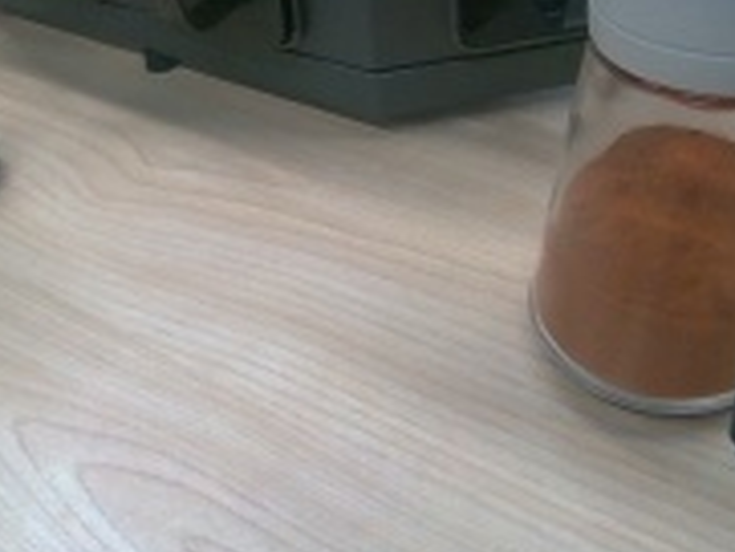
Operator: Range to the orange-powder jar at pixel (x=696, y=135), in inches? Roughly is fine. Answer in a sentence.
Robot: The orange-powder jar at pixel (x=696, y=135) is at a depth of 8 inches.
Operator: checking depth order, the spot at (x=720, y=253) or the spot at (x=34, y=310) nearer the camera? Answer in a sentence.
Robot: Of the spot at (x=720, y=253) and the spot at (x=34, y=310), the lower depth value goes to the spot at (x=720, y=253).
Operator: Looking at this photo, what's the depth of the spot at (x=355, y=209), in inches? Roughly is fine. Answer in a sentence.
Robot: Judging by eye, the spot at (x=355, y=209) is 14 inches from the camera.
Operator: Find the distance between the spot at (x=6, y=513) and the camera. (Unit: inches) Roughly is fine. Tell me briefly.
Robot: The spot at (x=6, y=513) is at a depth of 10 inches.
